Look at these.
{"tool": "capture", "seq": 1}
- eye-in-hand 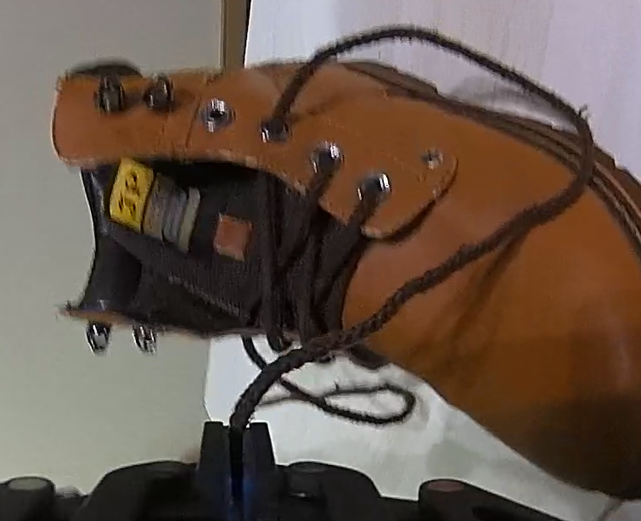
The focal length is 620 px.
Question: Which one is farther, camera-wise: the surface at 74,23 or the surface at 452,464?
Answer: The surface at 74,23.

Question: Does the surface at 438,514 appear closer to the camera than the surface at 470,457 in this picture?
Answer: Yes.

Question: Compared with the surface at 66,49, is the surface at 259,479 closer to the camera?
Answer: Yes.

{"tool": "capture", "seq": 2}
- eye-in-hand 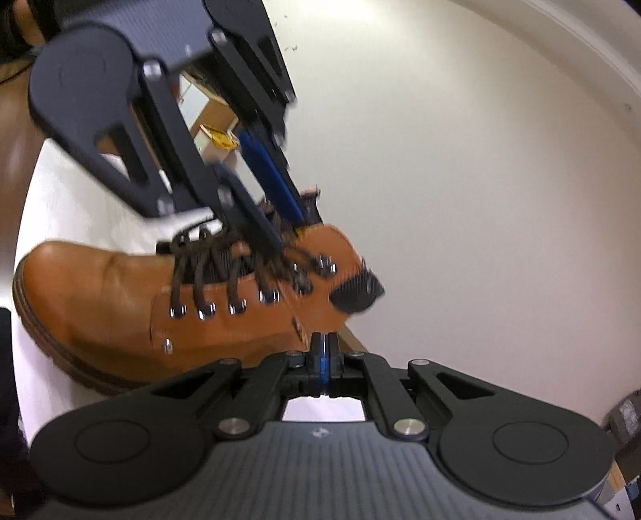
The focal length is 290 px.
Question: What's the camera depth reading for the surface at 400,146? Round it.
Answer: 170 centimetres.

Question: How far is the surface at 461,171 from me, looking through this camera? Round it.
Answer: 156 centimetres.

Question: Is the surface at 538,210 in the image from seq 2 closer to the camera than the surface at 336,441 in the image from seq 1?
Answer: No.

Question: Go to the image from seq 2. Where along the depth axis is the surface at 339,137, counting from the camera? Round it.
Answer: 187 centimetres.

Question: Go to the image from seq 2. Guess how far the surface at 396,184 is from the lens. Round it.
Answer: 174 centimetres.

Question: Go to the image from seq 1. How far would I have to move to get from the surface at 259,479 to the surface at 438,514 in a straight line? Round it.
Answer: 3 centimetres.

